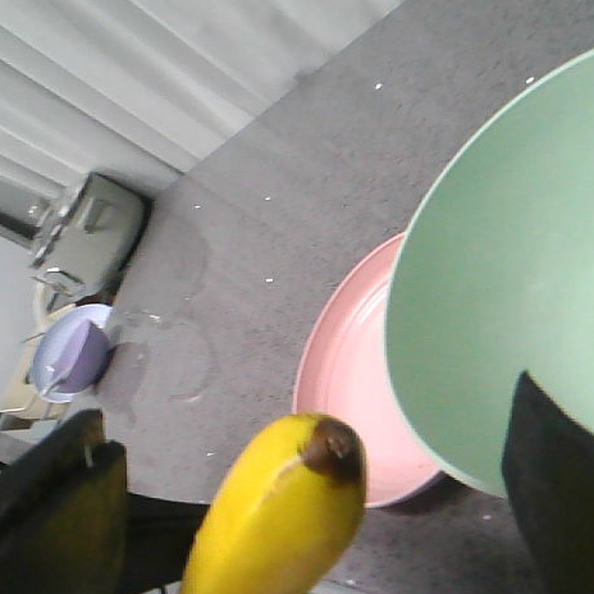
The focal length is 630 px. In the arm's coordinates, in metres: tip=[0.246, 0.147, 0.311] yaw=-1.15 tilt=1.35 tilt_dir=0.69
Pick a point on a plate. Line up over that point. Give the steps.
Plate: pixel (347, 368)
Spot straight below the gripper: right of the picture
Error right in the picture ≈ -0.185 m
Error up in the picture ≈ 0.252 m
Picture right, in the arm's axes = (cos(yaw), sin(yaw)) = (cos(-1.15), sin(-1.15)) = (0.408, -0.913)
Picture up, in the arm's axes = (-sin(yaw), cos(yaw)) = (0.913, 0.408)
Move = error right × picture right + error up × picture up = -0.185 × (0.408, -0.913) + 0.252 × (0.913, 0.408) = (0.155, 0.272) m
New position = tip + move = (0.246, 0.147) + (0.155, 0.272) = (0.401, 0.419) m
Distance to move = √(0.155² + 0.272²) = 0.313 m
Lined up already (within 0.02 m)? 0.313 ≥ 0.02, so no
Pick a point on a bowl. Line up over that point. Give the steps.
Bowl: pixel (556, 241)
Spot straight below the gripper: right of the picture
Error right in the picture ≈ 0.003 m
Error up in the picture ≈ 0.191 m
Picture right, in the arm's axes = (cos(yaw), sin(yaw)) = (cos(-1.15), sin(-1.15)) = (0.408, -0.913)
Picture up, in the arm's axes = (-sin(yaw), cos(yaw)) = (0.913, 0.408)
Move = error right × picture right + error up × picture up = 0.003 × (0.408, -0.913) + 0.191 × (0.913, 0.408) = (0.176, 0.075) m
New position = tip + move = (0.246, 0.147) + (0.176, 0.075) = (0.422, 0.222) m
Distance to move = √(0.176² + 0.075²) = 0.191 m
Lined up already (within 0.02 m)? 0.191 ≥ 0.02, so no
